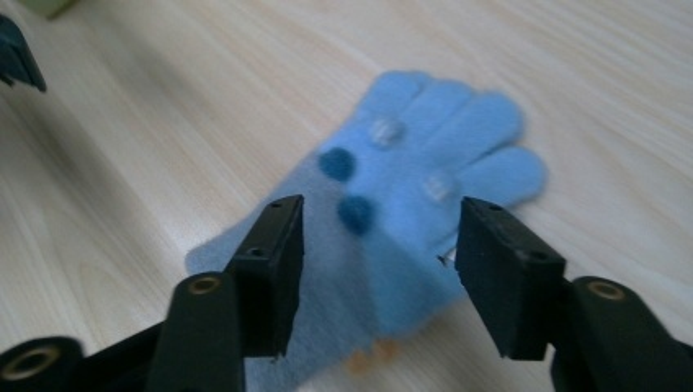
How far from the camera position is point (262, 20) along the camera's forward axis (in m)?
0.187

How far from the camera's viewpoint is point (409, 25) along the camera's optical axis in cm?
17.1

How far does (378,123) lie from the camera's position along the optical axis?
0.146m

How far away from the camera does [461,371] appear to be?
0.124 m

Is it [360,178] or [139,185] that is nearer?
[360,178]

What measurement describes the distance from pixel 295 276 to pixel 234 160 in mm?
90

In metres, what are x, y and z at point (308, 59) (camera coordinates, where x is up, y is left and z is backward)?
(0.067, 0.019, -0.174)

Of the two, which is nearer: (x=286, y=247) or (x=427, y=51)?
(x=286, y=247)

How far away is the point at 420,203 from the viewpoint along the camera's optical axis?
0.133 meters

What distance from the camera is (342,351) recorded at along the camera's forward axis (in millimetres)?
120

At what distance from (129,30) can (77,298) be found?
14.7 cm

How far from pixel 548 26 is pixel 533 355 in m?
0.148

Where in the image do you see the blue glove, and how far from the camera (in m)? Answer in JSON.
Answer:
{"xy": [409, 203], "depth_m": 0.134}

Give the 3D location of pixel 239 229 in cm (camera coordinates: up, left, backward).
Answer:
(-1.4, 4.5, -15.1)

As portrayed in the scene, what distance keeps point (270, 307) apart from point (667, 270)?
0.138m

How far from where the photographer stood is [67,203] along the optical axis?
0.561 feet

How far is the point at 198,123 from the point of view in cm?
17.3

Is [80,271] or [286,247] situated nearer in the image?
[286,247]
